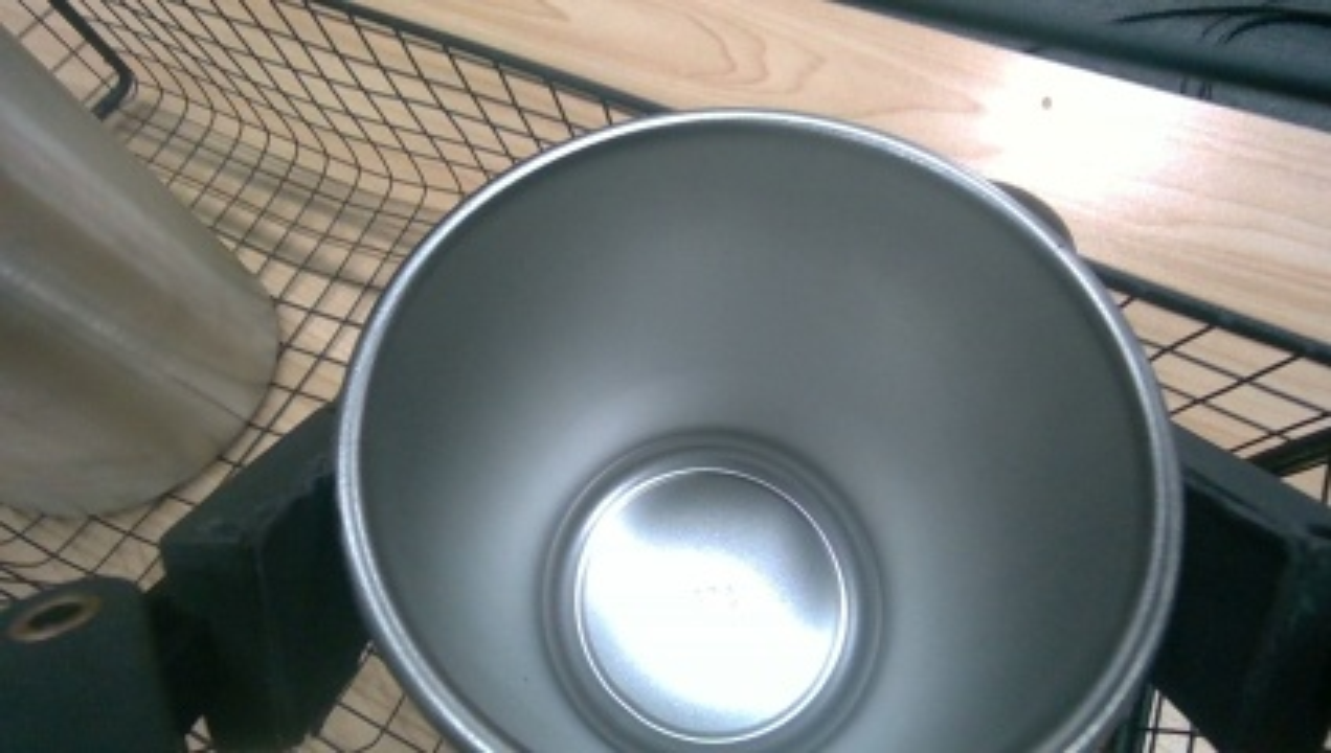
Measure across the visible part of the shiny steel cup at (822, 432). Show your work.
Physical span ≈ 7.9 cm
Edge pixels: (340, 432), (1166, 432)
Span in pixels = 1166 - 340 = 826 px
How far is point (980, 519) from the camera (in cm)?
8.5
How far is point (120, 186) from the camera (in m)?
0.15
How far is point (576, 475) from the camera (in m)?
0.10
